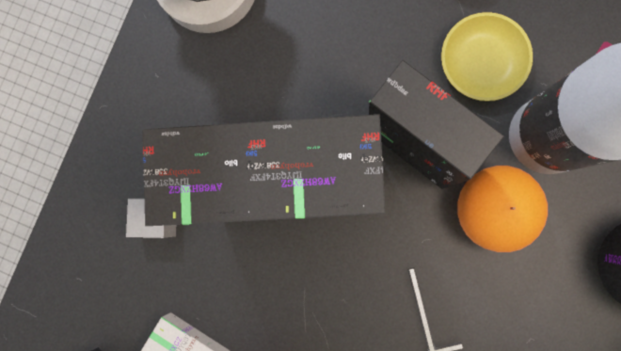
The depth of the surface at (140, 214) is 56.5 centimeters.
Measured from the camera, the closer of the hex key at pixel (425, 321) and the box at pixel (263, 170) is the box.
The distance from the box at pixel (263, 170) to the bowl at pixel (486, 56) is 30.4 centimeters.
Seen from the camera, the surface at (328, 108) lies further off than the surface at (589, 104) by about 21.5 centimeters.
The bowl at pixel (486, 56) is at a depth of 57.4 centimeters.
A straight line from the hex key at pixel (425, 321) to the surface at (532, 160) would be 18.1 centimeters long.
The distance separating the surface at (589, 104) and the surface at (561, 156) is roughly 9.6 centimeters.
